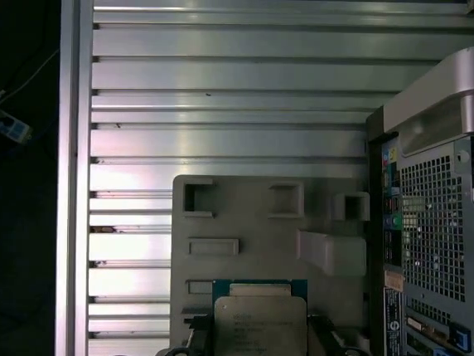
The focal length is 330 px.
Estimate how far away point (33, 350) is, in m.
1.153
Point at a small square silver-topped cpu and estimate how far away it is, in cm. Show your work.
Location: (260, 338)
Endpoints: (215, 342), (306, 342)
Size in the image = 306 − 215 = 91 px
Physical size ≈ 4.1 cm
Distance = focal length × physical size / size in the image = 330 × 4.1 / 91 = 14.9 cm
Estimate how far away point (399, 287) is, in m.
0.329
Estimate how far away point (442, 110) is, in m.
0.251
